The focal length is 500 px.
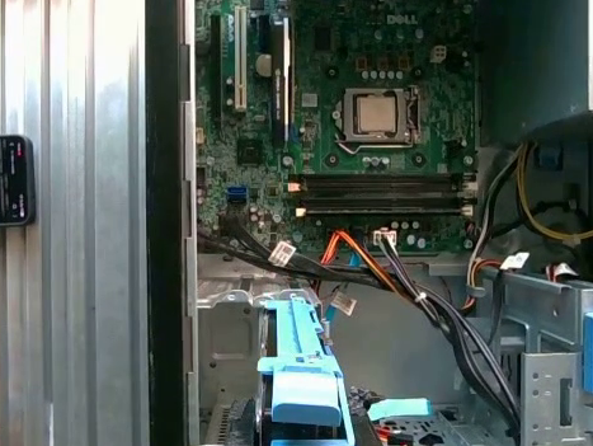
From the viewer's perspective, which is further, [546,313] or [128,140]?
[128,140]

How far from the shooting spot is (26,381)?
435mm

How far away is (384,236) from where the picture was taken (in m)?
0.412

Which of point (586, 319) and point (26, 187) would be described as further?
point (26, 187)

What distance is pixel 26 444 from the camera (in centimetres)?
43.7

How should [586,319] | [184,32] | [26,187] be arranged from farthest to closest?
[26,187] → [586,319] → [184,32]

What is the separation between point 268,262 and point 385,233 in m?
0.105

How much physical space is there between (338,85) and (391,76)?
45mm

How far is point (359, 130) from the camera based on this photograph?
430mm

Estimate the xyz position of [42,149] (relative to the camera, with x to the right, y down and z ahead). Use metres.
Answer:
(-0.225, -0.065, 0.432)

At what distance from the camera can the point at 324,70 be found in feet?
1.418

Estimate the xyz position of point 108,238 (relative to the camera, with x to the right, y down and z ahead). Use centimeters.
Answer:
(-16.7, 1.3, 43.6)

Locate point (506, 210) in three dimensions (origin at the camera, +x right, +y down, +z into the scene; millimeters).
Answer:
(184, -11, 452)

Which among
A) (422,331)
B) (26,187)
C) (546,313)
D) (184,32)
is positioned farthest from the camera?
(422,331)

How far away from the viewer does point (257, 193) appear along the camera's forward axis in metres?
0.428

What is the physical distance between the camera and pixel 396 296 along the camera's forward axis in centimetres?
45.9

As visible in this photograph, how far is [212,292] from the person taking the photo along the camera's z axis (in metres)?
0.335

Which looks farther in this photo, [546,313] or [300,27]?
[300,27]

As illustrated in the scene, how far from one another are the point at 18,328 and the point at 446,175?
0.399m

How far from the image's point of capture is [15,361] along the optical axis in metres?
0.434

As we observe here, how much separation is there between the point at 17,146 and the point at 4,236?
0.083m

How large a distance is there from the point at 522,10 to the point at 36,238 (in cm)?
43.7

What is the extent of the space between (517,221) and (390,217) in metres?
0.115
